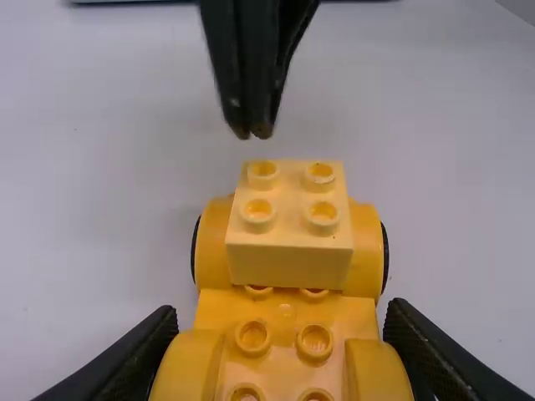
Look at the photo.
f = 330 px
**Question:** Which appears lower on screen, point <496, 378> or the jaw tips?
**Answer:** Point <496, 378>.

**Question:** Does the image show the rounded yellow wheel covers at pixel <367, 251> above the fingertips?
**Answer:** Yes.

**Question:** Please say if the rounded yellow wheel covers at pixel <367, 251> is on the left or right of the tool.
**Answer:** Right.

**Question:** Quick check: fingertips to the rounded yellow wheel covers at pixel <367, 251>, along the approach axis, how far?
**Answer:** 0.8 centimeters.

